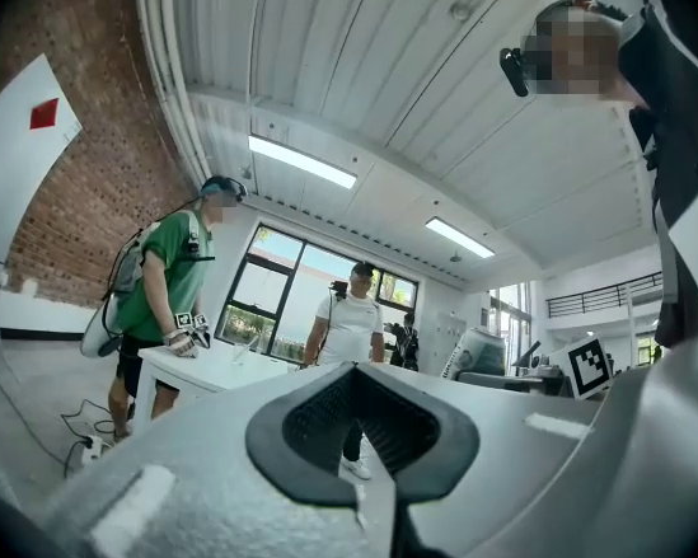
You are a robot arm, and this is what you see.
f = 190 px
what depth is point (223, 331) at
Approximately 280.3 centimetres.
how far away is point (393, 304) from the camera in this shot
Looks like 389.6 centimetres.
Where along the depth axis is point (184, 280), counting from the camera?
Depth: 72.3 centimetres.
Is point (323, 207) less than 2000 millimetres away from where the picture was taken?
no
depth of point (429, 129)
Its depth is about 137.7 centimetres.
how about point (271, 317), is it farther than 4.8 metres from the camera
no
